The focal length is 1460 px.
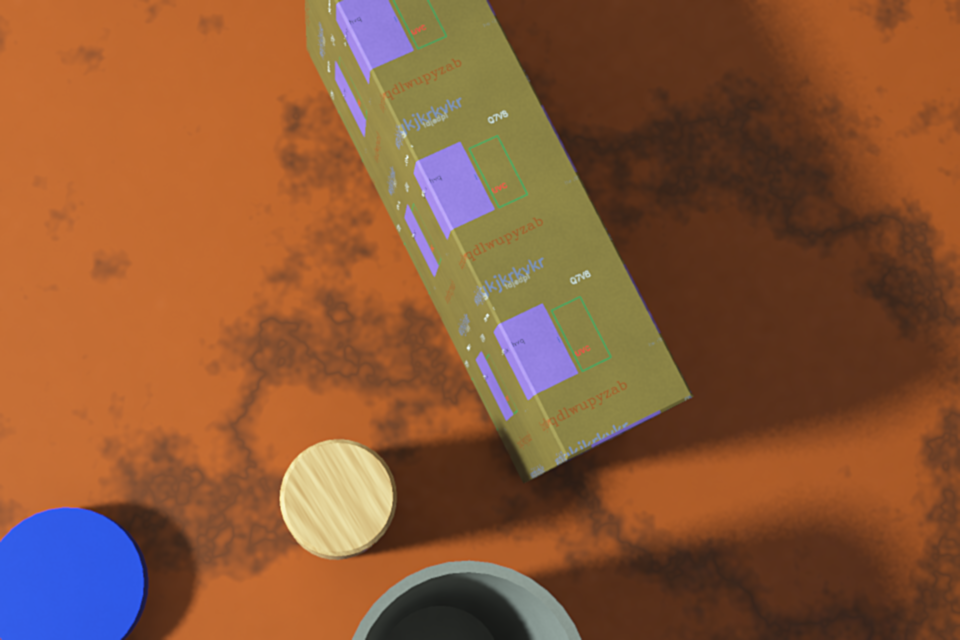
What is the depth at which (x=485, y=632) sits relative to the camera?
1.586 feet

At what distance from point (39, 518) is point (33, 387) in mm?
46

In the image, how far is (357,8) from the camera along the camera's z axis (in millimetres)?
424

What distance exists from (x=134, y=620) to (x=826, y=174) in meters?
0.28

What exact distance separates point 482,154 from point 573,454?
0.09 metres

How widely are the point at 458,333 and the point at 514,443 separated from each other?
41 mm

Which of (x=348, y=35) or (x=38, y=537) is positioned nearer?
(x=348, y=35)

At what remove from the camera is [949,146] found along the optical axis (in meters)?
0.54

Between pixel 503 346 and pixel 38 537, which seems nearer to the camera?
pixel 503 346

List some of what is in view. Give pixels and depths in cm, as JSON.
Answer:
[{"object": "box", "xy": [495, 223], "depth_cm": 41.7}]

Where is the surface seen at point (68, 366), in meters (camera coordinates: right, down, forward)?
(-0.138, 0.016, 0.489)

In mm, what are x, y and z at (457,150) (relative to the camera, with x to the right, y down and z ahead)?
(-6, -49, 420)

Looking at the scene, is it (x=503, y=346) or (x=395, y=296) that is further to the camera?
(x=395, y=296)

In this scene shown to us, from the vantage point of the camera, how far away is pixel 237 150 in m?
0.51

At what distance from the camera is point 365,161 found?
0.51 metres

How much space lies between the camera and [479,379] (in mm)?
486

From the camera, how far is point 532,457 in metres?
0.46

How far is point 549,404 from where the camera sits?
0.41 meters
